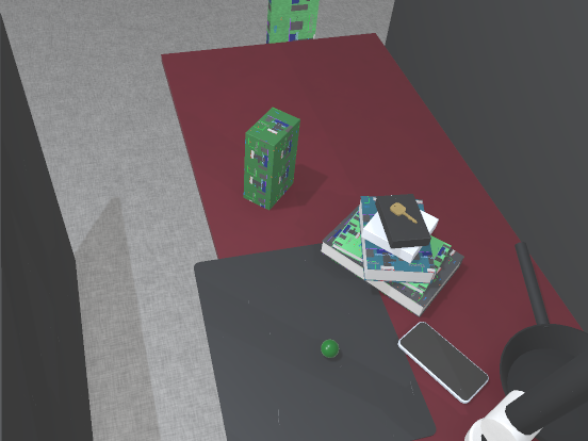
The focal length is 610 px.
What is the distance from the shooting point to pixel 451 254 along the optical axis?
1189 mm

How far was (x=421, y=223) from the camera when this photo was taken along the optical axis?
1.107m

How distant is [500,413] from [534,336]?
0.265 metres

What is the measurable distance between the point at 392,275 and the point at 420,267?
51 millimetres

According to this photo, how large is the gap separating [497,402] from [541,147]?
521 millimetres

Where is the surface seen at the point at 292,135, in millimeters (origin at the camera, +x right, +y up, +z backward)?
(-3, 167, -1199)

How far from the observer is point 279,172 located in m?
1.226

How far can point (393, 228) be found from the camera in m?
1.093

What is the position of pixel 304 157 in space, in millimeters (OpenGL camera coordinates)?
(24, 145, -1392)

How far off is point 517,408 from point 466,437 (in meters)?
0.161

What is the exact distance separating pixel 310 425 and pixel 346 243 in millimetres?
353

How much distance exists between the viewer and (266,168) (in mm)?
1193

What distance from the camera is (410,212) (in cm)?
112.2

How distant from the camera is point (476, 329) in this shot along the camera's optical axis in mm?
1121

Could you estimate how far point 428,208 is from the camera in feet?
4.320

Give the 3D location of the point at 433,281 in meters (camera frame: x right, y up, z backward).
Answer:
(0.260, -0.114, -1.140)

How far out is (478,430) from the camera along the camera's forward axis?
955mm
